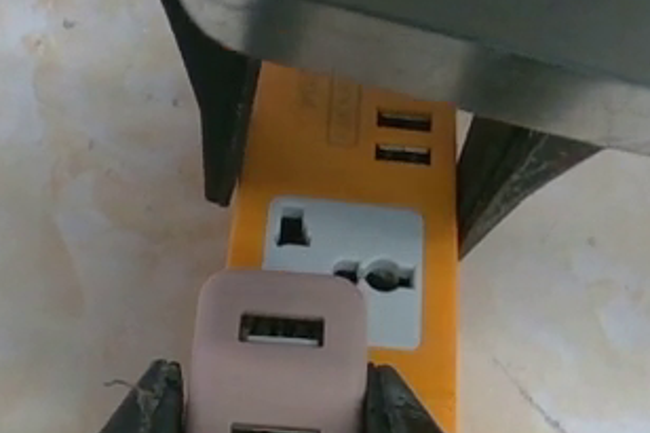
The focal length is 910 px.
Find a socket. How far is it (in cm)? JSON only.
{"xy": [351, 239], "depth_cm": 19.3}
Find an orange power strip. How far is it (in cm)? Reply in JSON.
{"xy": [351, 144], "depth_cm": 20.4}
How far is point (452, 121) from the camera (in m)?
0.21
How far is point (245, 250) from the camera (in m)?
0.19
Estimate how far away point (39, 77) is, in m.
0.25
